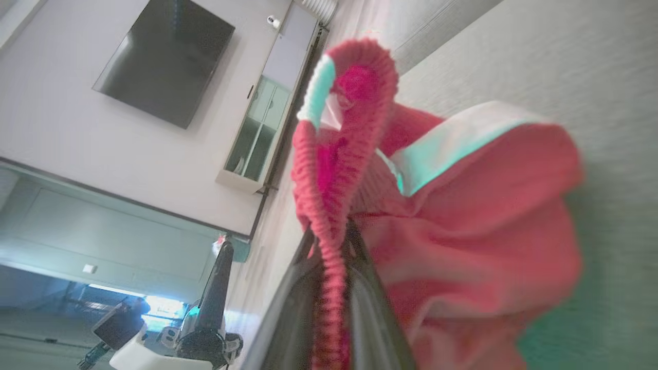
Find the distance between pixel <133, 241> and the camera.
237.3 centimeters or so.

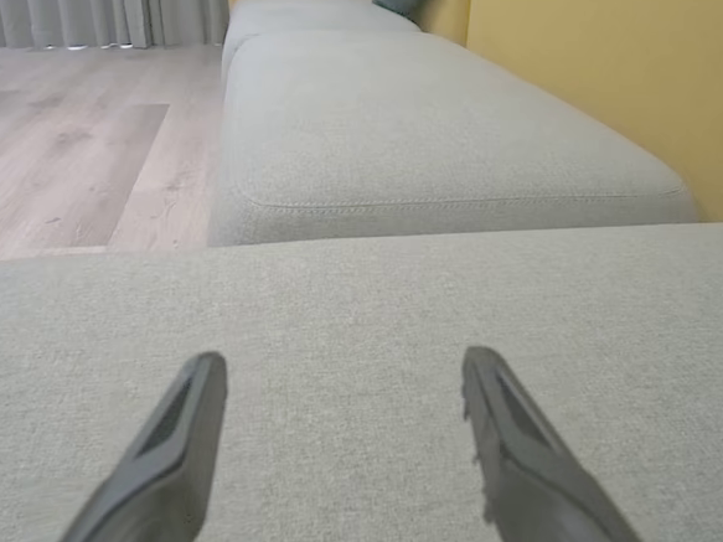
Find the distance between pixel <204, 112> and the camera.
224.3 centimeters or so.

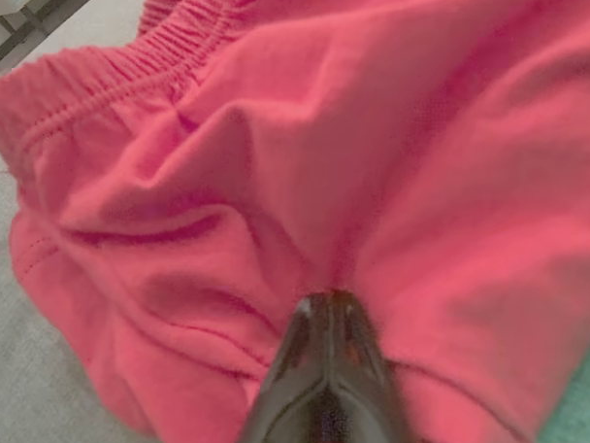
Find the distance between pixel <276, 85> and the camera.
10.3 centimeters or so.

